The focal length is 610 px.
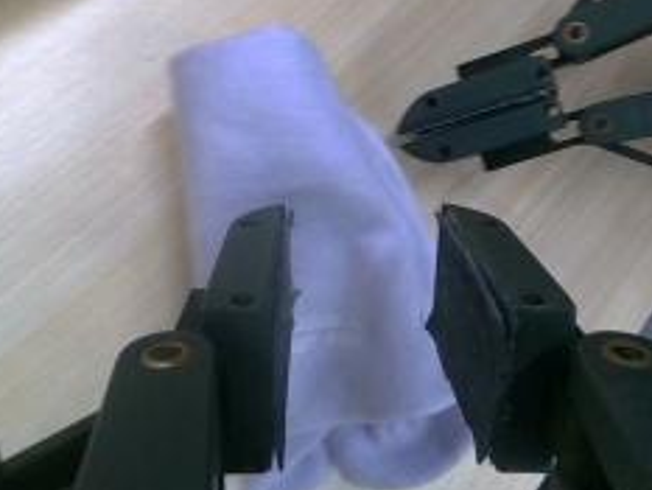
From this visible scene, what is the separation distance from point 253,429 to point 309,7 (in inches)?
5.23

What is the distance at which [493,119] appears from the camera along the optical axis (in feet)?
0.490

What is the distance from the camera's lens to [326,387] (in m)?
0.103

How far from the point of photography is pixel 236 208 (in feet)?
0.328

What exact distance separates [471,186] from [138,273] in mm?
103

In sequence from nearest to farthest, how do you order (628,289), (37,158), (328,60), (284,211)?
(284,211) < (37,158) < (328,60) < (628,289)

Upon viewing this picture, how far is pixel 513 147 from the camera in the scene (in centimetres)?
15.5

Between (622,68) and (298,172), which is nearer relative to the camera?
(298,172)

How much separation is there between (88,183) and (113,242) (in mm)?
15

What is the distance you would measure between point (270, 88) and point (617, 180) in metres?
0.162

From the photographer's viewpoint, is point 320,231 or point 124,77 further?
point 124,77

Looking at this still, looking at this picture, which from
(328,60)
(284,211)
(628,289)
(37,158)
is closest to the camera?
(284,211)

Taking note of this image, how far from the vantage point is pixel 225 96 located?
0.331ft

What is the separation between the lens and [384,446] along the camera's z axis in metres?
0.119

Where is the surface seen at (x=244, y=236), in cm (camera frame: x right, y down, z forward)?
(-1.1, -0.1, 8.4)

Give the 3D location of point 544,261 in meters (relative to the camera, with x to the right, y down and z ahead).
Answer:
(0.071, 0.005, 0.201)

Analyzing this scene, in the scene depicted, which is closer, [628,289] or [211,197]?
[211,197]

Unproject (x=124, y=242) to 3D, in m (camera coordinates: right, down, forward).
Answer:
(-0.048, -0.001, 0.144)

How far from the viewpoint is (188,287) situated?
151 millimetres

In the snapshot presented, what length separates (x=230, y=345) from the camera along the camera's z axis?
0.227 ft

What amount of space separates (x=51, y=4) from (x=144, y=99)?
0.099 ft

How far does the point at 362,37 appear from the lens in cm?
17.5
